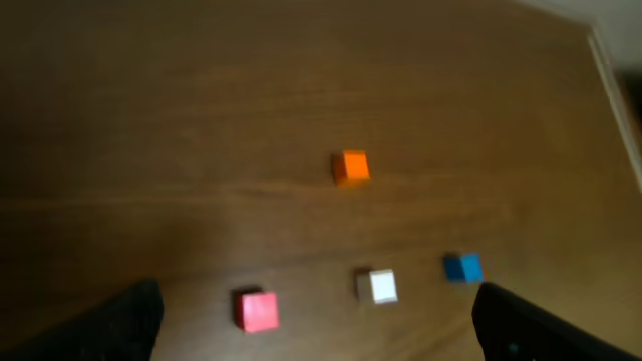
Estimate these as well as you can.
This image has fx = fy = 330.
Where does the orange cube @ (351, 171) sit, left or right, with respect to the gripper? right
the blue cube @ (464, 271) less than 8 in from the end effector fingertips no
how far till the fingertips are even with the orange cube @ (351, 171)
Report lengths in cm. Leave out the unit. 22.6
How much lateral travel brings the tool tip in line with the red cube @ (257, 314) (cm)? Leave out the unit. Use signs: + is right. -5.1
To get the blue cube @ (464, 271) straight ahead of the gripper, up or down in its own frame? down
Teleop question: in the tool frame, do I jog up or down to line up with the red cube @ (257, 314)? down
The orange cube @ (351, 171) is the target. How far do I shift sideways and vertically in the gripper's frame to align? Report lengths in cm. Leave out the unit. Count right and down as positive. 2.3, 6.2
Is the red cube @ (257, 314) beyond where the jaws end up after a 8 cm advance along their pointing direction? yes
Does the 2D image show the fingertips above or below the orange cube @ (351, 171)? below
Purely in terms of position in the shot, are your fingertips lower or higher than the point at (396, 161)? lower
